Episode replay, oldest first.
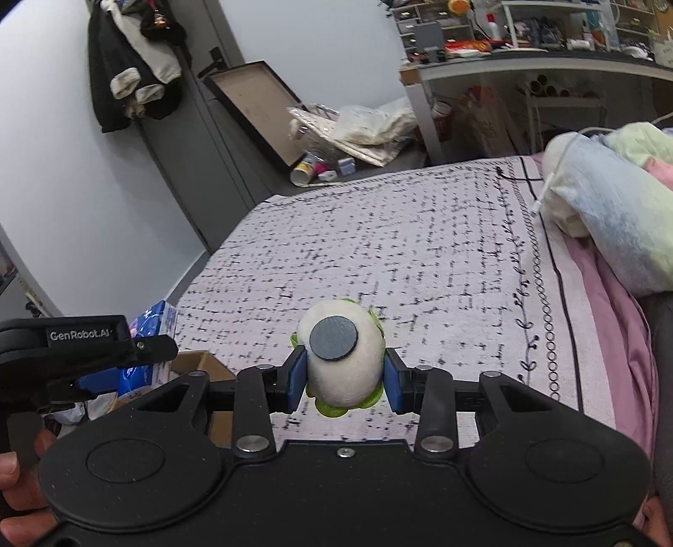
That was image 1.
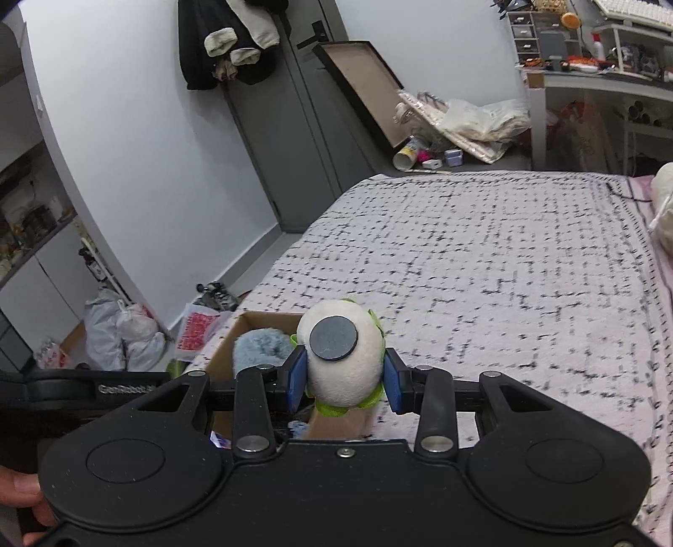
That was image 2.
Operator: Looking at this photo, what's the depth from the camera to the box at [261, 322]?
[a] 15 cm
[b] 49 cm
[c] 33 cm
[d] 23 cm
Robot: c
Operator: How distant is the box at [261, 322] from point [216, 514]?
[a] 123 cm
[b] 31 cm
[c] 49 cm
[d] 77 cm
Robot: b
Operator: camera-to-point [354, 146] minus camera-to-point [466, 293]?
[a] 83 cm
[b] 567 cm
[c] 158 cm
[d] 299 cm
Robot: a
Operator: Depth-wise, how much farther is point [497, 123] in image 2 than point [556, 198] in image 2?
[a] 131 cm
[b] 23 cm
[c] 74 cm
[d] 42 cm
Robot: b
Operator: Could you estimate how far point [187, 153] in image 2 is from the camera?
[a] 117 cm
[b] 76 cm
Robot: a
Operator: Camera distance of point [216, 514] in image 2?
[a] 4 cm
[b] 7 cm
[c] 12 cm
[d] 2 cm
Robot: a
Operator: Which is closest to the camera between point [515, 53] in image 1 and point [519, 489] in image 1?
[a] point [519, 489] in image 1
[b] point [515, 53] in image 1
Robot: a
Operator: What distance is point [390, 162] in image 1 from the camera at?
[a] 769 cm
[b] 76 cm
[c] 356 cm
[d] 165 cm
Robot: b
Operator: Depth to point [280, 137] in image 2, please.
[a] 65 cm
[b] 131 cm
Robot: b
